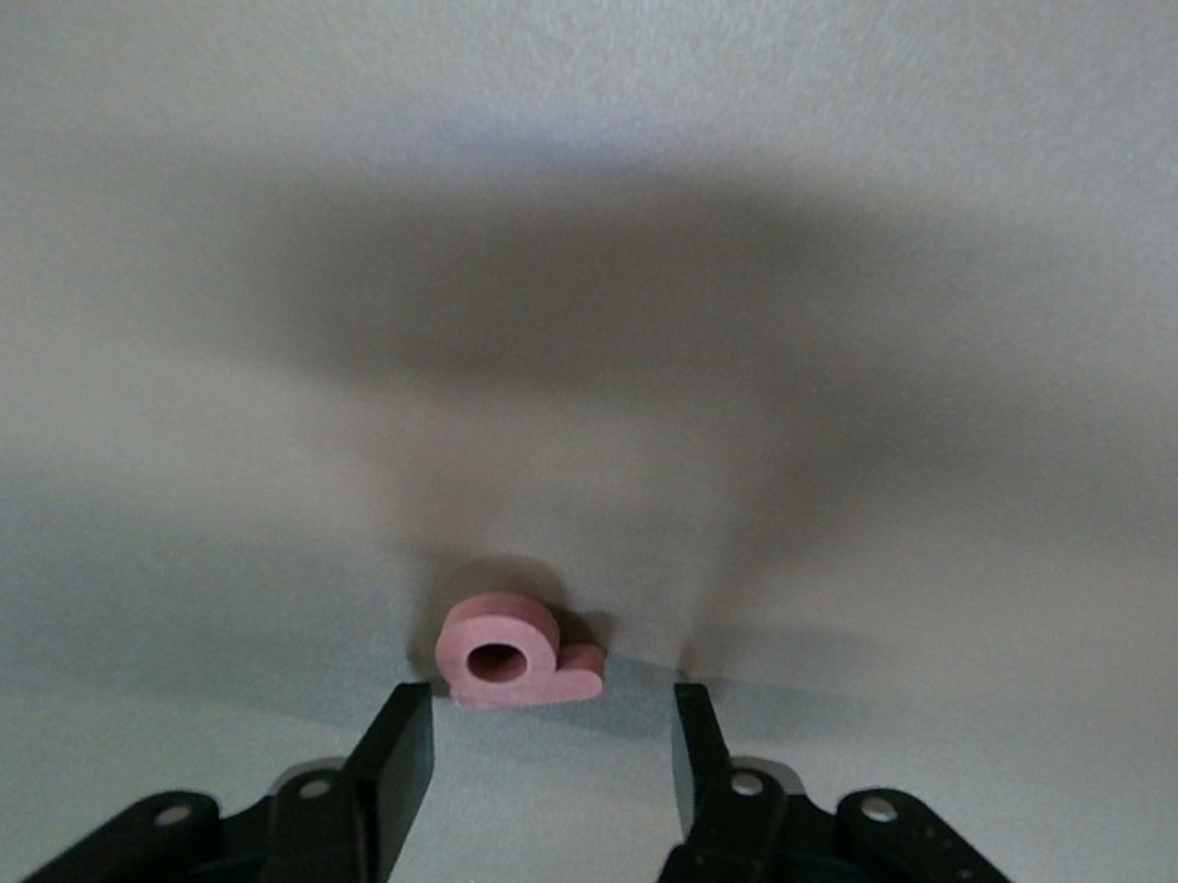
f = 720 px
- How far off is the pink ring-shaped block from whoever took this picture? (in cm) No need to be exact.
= 15
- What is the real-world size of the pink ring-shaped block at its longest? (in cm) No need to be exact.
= 3
